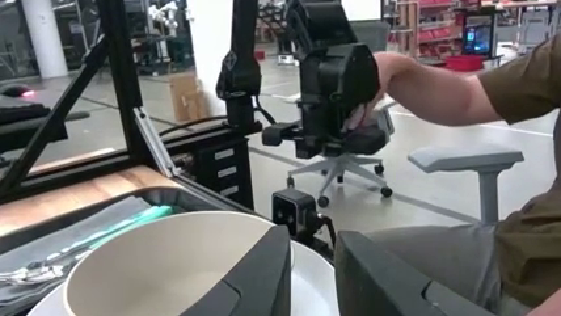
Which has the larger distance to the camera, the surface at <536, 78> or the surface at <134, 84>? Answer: the surface at <134, 84>
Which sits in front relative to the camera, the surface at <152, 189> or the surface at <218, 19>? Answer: the surface at <152, 189>
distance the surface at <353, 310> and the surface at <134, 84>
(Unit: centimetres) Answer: 70.8 cm
